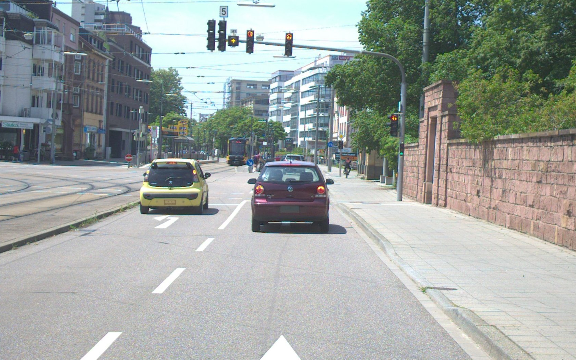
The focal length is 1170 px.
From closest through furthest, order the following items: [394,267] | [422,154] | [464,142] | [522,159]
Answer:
[394,267], [522,159], [464,142], [422,154]

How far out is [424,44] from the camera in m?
52.2

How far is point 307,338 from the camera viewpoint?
386 inches

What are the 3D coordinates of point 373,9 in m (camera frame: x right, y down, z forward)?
(4.12, -8.16, 56.12)

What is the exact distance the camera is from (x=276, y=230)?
23.7 meters

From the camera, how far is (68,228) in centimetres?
2283

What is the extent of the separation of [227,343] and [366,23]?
4655 centimetres

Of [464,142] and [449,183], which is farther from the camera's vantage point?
[449,183]

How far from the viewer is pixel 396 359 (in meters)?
8.86

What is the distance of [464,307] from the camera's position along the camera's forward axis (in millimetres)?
11678

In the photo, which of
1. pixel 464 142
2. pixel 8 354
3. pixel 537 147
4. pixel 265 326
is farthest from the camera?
pixel 464 142

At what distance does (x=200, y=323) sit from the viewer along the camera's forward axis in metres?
10.7

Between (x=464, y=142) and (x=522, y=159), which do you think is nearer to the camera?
(x=522, y=159)

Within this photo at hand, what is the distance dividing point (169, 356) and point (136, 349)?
0.43 m

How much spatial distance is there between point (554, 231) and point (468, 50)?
92.2ft

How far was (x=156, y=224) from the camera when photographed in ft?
82.8

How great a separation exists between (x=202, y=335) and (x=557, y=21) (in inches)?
1257

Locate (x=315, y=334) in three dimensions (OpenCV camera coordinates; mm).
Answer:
(237, 1320, 10060)

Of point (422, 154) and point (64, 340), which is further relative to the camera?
point (422, 154)

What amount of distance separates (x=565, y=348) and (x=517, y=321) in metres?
1.46

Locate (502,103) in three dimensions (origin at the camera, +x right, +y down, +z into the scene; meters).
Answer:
(5.03, -1.80, 27.40)

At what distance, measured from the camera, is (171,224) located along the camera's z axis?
83.0 feet

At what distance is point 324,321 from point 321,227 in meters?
14.1
